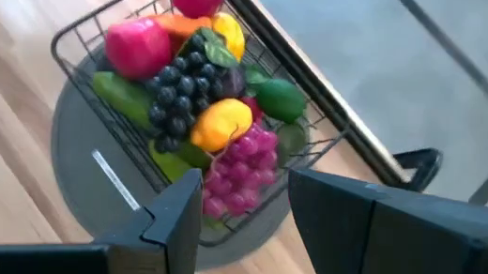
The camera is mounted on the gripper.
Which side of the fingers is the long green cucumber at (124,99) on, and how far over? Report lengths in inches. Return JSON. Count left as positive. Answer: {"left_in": 4.4}
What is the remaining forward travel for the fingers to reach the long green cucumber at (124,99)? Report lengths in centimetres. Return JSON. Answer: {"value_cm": 22.3}
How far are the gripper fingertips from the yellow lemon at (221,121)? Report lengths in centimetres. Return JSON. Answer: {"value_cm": 20.2}
